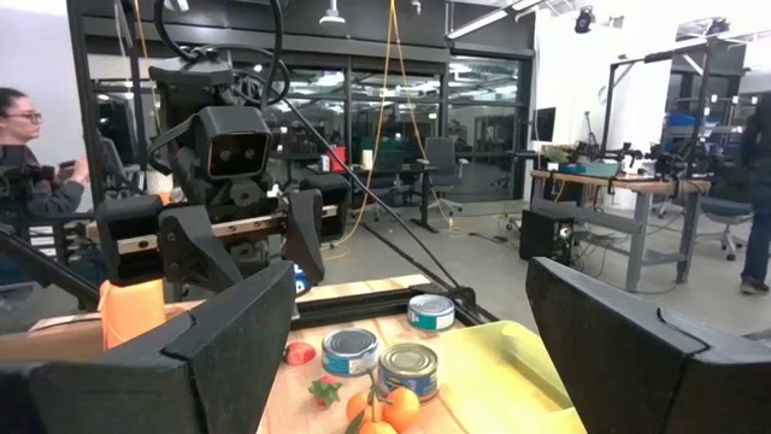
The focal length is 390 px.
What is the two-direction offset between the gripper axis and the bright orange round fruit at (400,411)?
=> right by 0.007 metres / down by 0.303 metres
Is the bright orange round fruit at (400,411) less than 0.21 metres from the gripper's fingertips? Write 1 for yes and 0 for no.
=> 0
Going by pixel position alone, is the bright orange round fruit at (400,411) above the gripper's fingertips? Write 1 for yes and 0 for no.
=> 0
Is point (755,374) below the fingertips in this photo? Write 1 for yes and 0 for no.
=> 1
